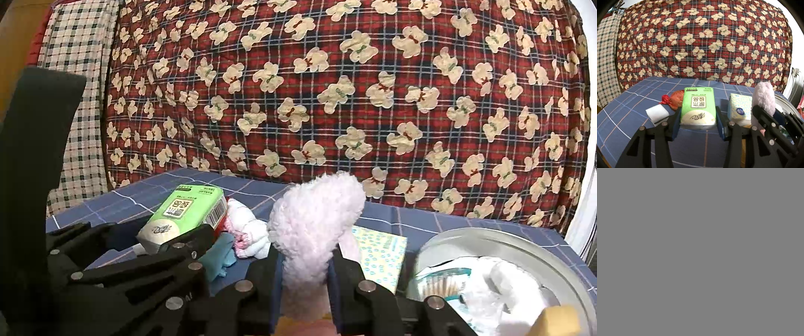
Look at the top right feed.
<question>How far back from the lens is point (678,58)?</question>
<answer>It's 443 mm away.</answer>
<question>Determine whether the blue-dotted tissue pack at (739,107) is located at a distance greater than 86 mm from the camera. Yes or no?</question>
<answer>yes</answer>
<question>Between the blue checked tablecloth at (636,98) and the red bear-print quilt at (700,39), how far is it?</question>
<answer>It comes to 444 mm.</answer>
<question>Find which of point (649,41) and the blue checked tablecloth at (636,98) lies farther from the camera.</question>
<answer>Probably point (649,41).</answer>
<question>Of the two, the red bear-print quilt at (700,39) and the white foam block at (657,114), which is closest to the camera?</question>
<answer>The white foam block is nearer the lens.</answer>
